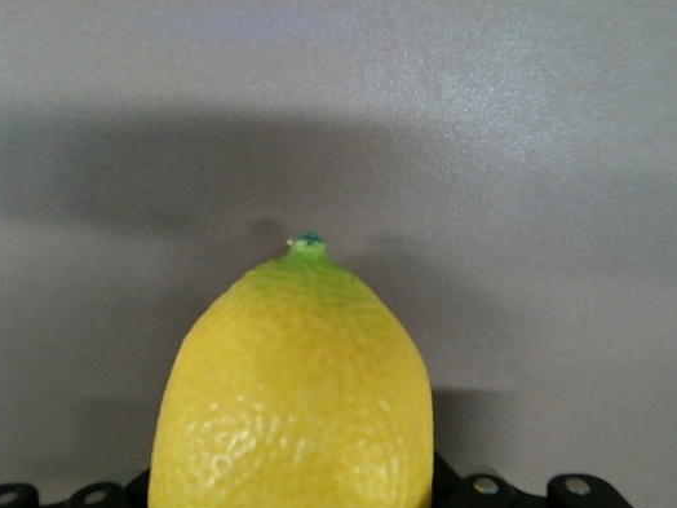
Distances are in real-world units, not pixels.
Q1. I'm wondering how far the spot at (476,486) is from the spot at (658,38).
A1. ~123mm

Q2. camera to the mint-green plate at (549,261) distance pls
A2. This image doesn't seem to have a mint-green plate in it.

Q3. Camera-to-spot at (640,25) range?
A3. Estimated at 130mm.

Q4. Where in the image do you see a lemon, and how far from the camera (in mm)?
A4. (293,415), 90mm

